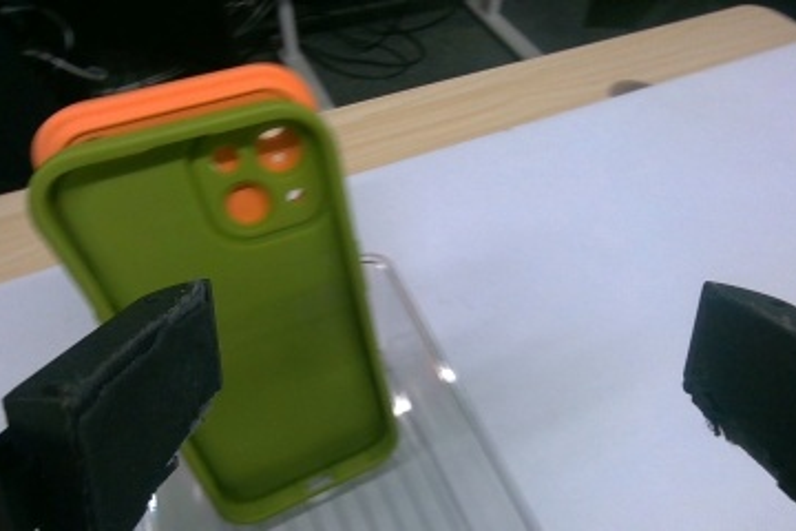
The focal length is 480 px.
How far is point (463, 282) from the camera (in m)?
0.270
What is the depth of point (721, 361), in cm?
7.9
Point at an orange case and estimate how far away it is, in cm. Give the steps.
Pixel: (113, 116)
Endpoints: (34, 138), (304, 82)
Size in pixels = √((304 − 34)² + (138 − 82)²) = 276 px
Physical size ≈ 6.9 cm
Depth = focal length × physical size / size in pixels = 480 × 6.9 / 276 = 12.0 cm
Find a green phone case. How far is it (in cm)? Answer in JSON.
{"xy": [195, 198], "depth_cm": 13.3}
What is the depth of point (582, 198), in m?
0.311
